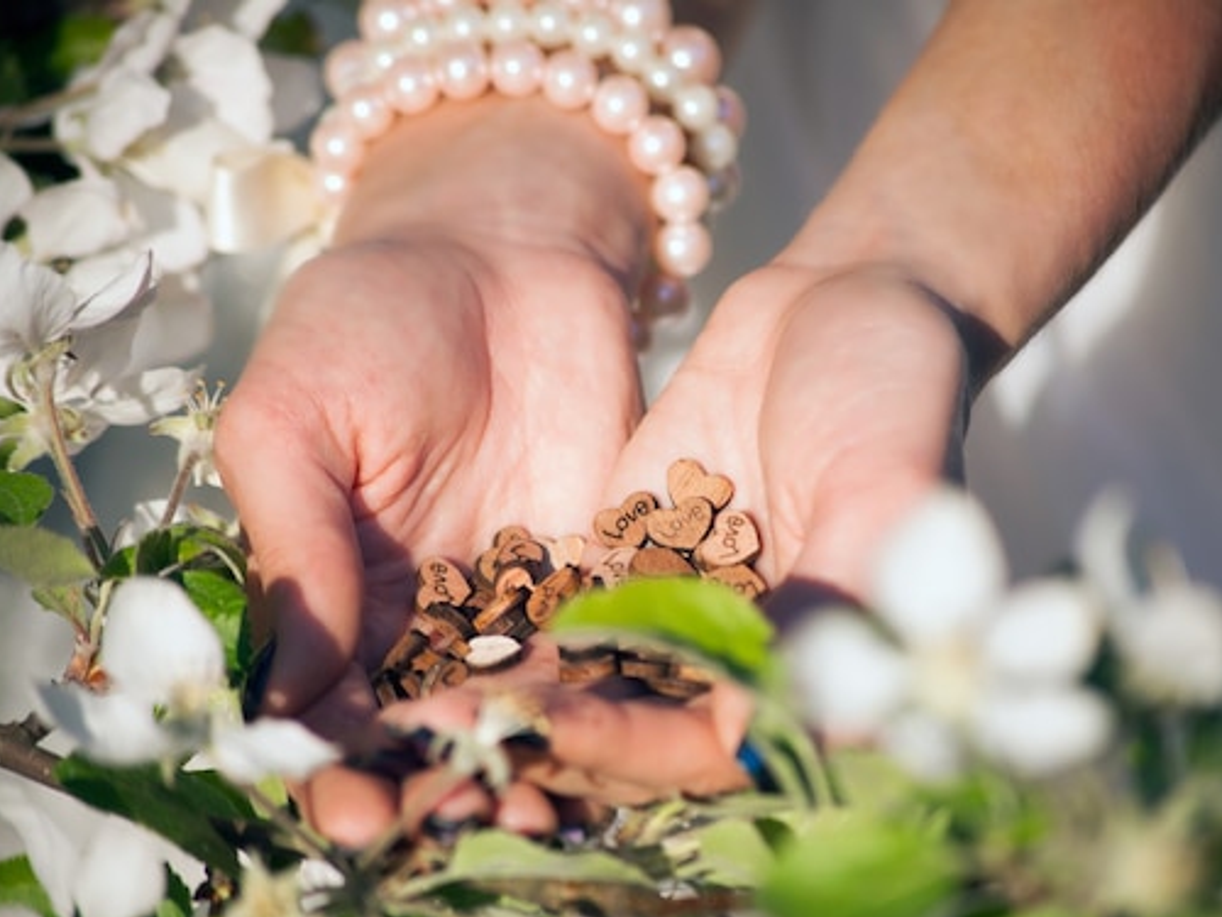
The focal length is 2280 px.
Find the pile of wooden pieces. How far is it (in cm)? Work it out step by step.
Position in the image: (568, 568)
Opposite edges: (372, 681), (753, 524)
Size in the image = sqrt((753 - 372)**2 + (681 - 524)**2) = 412 px
Physical size ~ 9.8 cm
Depth = focal length * physical size / size in the image = 2280 * 9.8 / 412 = 54.2 cm
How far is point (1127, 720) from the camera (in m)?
0.345
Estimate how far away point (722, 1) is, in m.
0.768
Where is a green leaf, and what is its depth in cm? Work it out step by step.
Position in the image: (675, 619)
Opposite edges: (565, 605), (771, 637)
Size in the image = sqrt((771 - 565)**2 + (637 - 605)**2) = 208 px
Physical size ~ 3.3 cm
Depth = focal length * physical size / size in the image = 2280 * 3.3 / 208 = 36.2 cm
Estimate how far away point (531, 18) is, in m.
0.678
